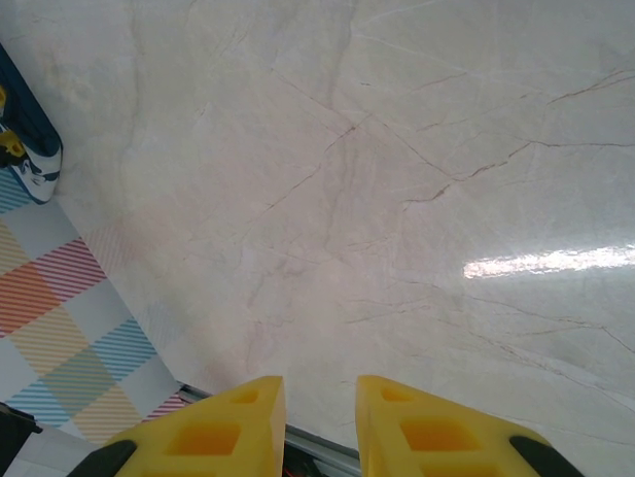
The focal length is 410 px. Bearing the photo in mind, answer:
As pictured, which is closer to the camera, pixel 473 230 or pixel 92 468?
pixel 92 468

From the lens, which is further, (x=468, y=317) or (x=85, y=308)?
(x=85, y=308)

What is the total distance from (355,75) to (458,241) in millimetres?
92

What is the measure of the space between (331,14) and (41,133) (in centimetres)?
44.9

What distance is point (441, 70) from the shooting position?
6.39 inches

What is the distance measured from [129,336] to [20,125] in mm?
424

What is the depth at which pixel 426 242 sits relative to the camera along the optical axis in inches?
8.23

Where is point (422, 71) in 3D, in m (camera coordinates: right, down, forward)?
(0.043, -0.069, 0.167)

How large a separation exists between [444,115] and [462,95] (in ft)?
0.037

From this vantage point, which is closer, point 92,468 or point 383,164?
point 92,468

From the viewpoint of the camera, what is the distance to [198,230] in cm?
37.1

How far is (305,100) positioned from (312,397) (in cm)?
28.7

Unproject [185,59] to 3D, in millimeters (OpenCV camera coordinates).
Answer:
(-85, -116, 261)

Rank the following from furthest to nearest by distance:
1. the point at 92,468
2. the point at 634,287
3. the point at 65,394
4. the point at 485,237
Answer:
the point at 65,394
the point at 485,237
the point at 634,287
the point at 92,468

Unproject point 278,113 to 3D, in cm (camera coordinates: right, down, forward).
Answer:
(-2.2, -7.1, 23.2)

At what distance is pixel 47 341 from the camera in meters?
0.665

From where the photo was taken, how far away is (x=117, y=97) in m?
0.344

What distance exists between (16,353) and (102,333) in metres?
0.127

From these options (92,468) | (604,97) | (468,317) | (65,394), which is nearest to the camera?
(92,468)

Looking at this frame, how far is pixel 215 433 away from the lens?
70 mm

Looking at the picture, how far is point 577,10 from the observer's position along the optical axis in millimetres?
127

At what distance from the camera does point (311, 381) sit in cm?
37.5

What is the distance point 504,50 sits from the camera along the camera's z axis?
0.474ft
